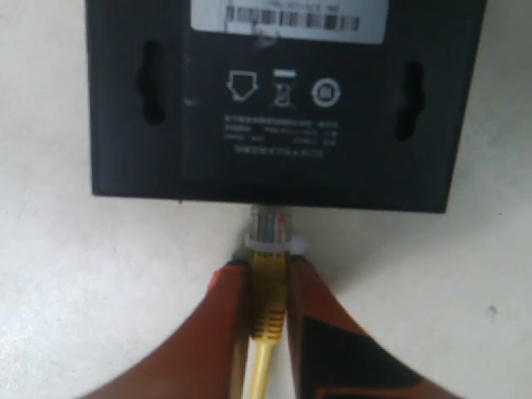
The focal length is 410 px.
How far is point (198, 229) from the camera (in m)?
0.12
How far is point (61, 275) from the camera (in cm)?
11.9
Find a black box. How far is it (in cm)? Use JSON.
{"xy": [326, 103], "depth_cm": 8.8}
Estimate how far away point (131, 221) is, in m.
0.12
